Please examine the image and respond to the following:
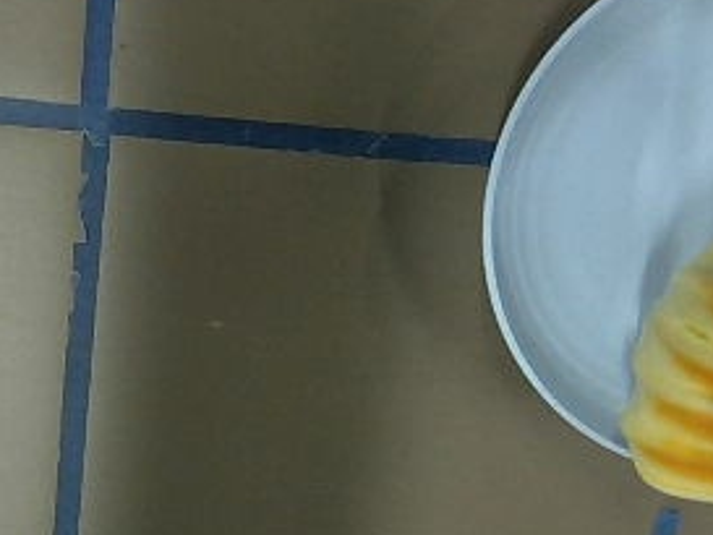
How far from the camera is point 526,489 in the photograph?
49.6cm

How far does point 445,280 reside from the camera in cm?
47.1

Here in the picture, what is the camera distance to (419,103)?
0.45 metres

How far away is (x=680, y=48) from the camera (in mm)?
462

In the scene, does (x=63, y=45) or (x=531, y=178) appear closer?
(x=63, y=45)

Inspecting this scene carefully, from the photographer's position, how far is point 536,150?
0.45 meters

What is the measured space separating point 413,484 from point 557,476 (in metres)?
0.06

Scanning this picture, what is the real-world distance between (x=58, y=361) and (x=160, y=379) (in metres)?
0.04

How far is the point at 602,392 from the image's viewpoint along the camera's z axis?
1.552ft

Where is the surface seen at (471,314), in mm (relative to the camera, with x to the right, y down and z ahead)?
(43, 18, 476)

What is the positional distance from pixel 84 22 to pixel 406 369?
0.18 meters

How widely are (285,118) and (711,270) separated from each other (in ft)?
0.50

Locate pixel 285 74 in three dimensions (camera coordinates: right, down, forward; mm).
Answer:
(-26, -70, 441)

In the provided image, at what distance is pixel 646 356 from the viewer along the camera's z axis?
0.42 meters

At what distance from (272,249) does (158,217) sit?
4.5 centimetres

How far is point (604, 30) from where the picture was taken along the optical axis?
0.44 m

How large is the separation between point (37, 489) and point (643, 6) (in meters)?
0.29

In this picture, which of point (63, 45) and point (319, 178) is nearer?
point (63, 45)

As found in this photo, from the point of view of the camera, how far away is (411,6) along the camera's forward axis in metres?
0.45

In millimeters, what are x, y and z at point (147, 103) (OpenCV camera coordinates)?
(-76, -60, 434)
